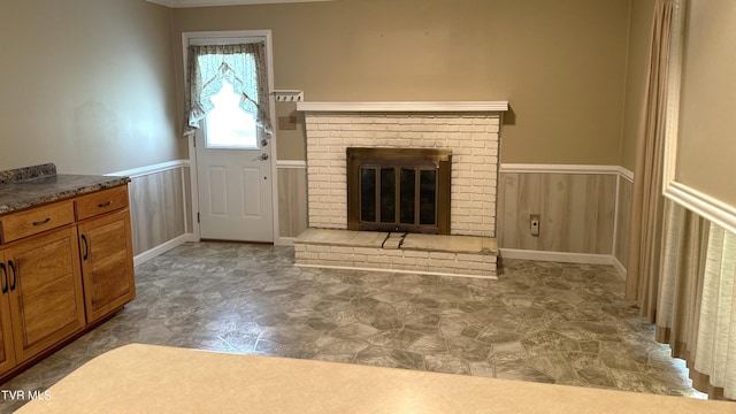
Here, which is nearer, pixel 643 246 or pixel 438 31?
pixel 643 246

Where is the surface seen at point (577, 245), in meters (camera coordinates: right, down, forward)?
(1.94, 0.36, 5.16)

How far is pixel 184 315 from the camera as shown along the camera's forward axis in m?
3.94

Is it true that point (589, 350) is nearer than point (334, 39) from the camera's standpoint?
Yes

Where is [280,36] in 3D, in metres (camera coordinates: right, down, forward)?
(-0.85, -1.65, 5.38)

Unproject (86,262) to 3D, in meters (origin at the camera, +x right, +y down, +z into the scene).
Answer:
(-1.78, 0.35, 3.53)

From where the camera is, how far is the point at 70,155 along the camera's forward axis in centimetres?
436

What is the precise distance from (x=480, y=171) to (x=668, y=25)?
2.10m

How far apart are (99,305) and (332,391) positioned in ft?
10.4

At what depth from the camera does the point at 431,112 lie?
16.8ft

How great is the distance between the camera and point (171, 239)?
224 inches

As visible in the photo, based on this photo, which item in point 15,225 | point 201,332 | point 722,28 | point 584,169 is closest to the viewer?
point 722,28

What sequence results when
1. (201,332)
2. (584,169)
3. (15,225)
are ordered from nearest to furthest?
(15,225)
(201,332)
(584,169)

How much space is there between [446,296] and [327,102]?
7.14 ft

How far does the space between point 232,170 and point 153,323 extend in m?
2.28

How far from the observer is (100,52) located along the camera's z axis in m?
4.62

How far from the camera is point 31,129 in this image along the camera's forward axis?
3.98 meters

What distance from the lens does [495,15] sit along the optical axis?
4941 millimetres

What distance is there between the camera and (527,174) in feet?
16.9

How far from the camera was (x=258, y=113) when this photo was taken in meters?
5.48

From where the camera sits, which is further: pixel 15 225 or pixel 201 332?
pixel 201 332

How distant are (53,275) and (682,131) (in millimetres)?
3584

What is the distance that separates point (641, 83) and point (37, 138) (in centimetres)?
453
